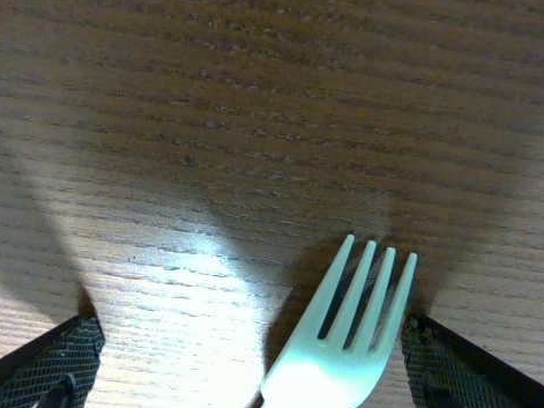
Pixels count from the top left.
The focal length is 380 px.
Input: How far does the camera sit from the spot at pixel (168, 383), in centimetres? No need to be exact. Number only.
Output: 10
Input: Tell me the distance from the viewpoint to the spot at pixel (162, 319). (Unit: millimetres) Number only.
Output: 92
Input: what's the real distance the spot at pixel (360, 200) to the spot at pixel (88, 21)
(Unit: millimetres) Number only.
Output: 59
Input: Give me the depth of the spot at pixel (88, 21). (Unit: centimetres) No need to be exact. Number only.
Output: 6
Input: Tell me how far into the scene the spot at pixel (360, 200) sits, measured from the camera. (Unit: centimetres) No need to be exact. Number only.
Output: 8
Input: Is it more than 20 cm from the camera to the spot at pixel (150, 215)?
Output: No
